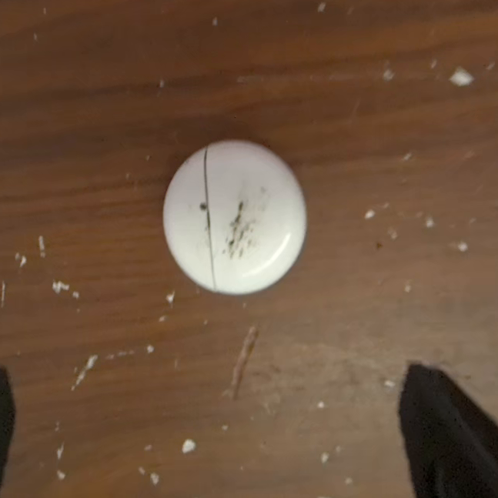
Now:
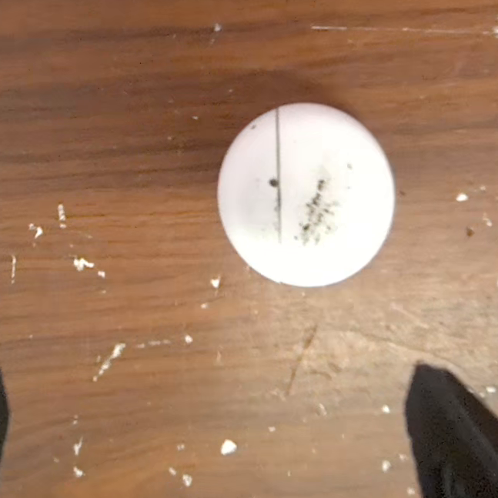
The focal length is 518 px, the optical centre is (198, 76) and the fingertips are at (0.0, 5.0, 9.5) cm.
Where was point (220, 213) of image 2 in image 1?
[166, 236]
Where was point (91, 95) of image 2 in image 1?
[63, 143]
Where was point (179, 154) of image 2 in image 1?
[135, 189]
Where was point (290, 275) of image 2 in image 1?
[222, 286]
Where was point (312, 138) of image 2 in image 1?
[232, 168]
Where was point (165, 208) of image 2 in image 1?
[125, 235]
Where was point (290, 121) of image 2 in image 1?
[215, 155]
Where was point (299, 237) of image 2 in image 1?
[226, 251]
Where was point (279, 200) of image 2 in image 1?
[208, 221]
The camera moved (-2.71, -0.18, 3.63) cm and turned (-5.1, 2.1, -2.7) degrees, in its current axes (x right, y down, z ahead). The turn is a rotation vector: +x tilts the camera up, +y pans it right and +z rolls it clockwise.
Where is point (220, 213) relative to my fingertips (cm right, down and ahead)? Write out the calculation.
Same point in image 1: (166, 236)
Lens distortion: small
With the camera's turn undone = (166, 236) rotated by (5.1, -2.1, 2.7) degrees = (142, 185)
Disparity in x = 142 - 220 = -78 px
Pixels from centre = 142 - 198 = -56 px
Depth = (focal length × move right - pixels from centre × move ahead) / disparity = (518 × (-2.71) - (-56) × 3.63) / (-78) = (-1403.78 - (-203.28)) / (-78) = -1200.5 / (-78) = 15.4 cm
Right of the camera ≈ 0.6 cm
Down from the camera ≈ 3.8 cm
From the fingertips = (right, down, depth) - fingertips = (0.6, 3.8, 15.4) - (0.0, 5.0, 9.5) = (0.6, -1.2, 5.9) cm
Would the fingertips close on that exact spot? no
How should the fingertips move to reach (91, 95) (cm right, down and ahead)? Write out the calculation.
Same point in image 1: (63, 143)
Lens distortion: small
With the camera's turn undone = (63, 143) rotated by (5.1, -2.1, 2.7) degrees = (42, 90)
Disparity in x = 42 - 91 = -49 px
Pixels from centre = 42 - 198 = -156 px
Depth = (focal length × move right - pixels from centre × move ahead) / disparity = (518 × (-2.71) - (-156) × 3.63) / (-49) = (-1403.78 - (-566.28)) / (-49) = -837.5 / (-49) = 17.1 cm
Right of the camera = (x - centre x) × depth / focal length = (91 - 198) × 17.1 / 518 = -3.5 cm
Down from the camera = (y - centre y) × depth / focal length = (95 - 76) × 17.1 / 518 = 0.6 cm
From the fingertips = (right, down, depth) - fingertips = (-3.5, 0.6, 17.1) - (0.0, 5.0, 9.5) = (-3.5, -4.4, 7.6) cm
Would the fingertips close on that exact spot? no
